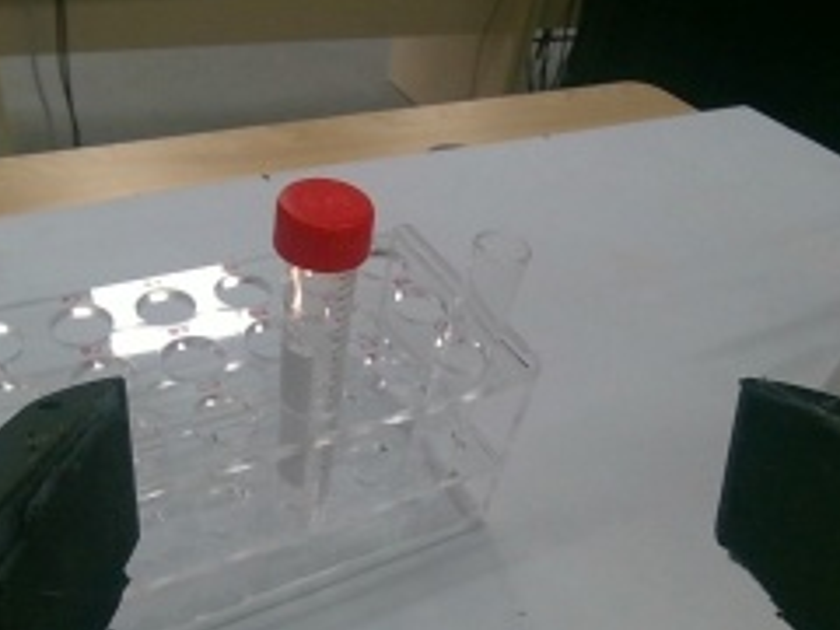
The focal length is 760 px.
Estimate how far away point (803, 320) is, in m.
0.38
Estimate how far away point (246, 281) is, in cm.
23.4
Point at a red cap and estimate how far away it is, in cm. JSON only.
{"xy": [327, 211], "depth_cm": 15.7}
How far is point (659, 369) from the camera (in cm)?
33.8
